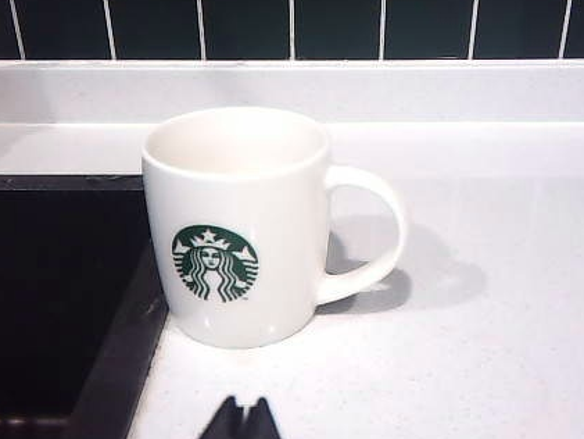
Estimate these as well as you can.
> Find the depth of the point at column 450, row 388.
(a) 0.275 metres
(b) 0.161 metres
a
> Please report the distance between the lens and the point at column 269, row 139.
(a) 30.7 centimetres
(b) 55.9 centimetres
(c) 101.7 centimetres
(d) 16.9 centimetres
a
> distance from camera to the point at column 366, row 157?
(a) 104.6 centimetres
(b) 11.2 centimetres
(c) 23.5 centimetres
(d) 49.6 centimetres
d
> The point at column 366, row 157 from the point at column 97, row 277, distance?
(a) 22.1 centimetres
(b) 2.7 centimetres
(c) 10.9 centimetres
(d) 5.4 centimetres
a
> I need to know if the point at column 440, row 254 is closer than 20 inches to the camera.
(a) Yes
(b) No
a
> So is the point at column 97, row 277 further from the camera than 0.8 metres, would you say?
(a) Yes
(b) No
b
